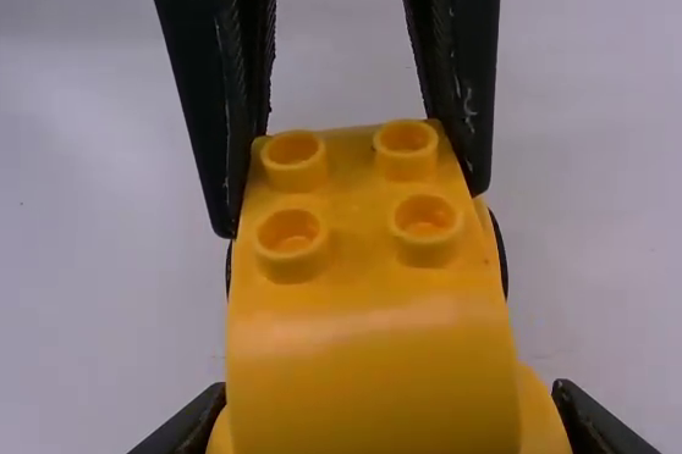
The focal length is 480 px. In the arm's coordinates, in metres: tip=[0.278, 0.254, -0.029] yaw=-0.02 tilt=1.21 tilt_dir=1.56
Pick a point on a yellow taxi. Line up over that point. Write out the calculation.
Yellow taxi: pixel (373, 388)
Where the gripper would land: (396, 410)
Offset right in the picture ≈ -0.002 m
Offset up in the picture ≈ -0.014 m (measured parallel to the ground, though from here the point appears above the landing spot)
Picture right, in the arm's axes = (cos(yaw), sin(yaw)) = (cos(-0.02), sin(-0.02)) = (1.000, -0.020)
Picture up, in the arm's axes = (-sin(yaw), cos(yaw)) = (0.020, 1.000)
Move = offset right × picture right + offset up × picture up = -0.002 × (1.000, -0.020) + (-0.014) × (0.020, 1.000) = (-0.002, -0.014) m
Goal = tip + move = (0.278, 0.254) + (-0.002, -0.014) = (0.276, 0.240) m
Length of the move = √((-0.002)² + (-0.014)²) = 0.014 m
Lined up before the move (within 0.02 m)? 0.014 < 0.02, so yes
